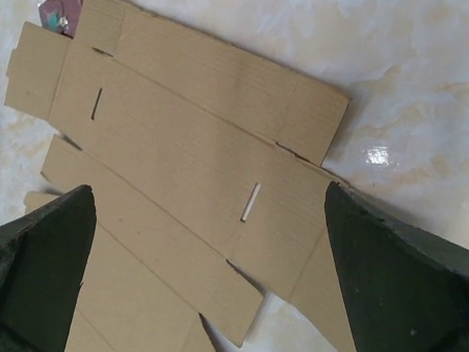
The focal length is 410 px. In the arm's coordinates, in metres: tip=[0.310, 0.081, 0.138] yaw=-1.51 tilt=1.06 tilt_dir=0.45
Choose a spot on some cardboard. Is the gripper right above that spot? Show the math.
Cardboard: at (199, 140)
Going straight down, the gripper lands at: (325, 182)
Gap right in the image ≈ -0.096 m
Gap up in the image ≈ 0.030 m
Image right, in the arm's axes = (cos(yaw), sin(yaw)) = (cos(-1.51), sin(-1.51)) = (0.061, -0.998)
Image up, in the arm's axes = (-sin(yaw), cos(yaw)) = (0.998, 0.061)
Move = gap right · image right + gap up · image up = -0.096 · (0.061, -0.998) + 0.030 · (0.998, 0.061) = (0.024, 0.098) m
Goal = tip + move = (0.310, 0.081) + (0.024, 0.098) = (0.334, 0.179) m
Distance to move = √(0.024² + 0.098²) = 0.101 m
Lined up (within 0.02 m)? 0.101 ≥ 0.02, so no
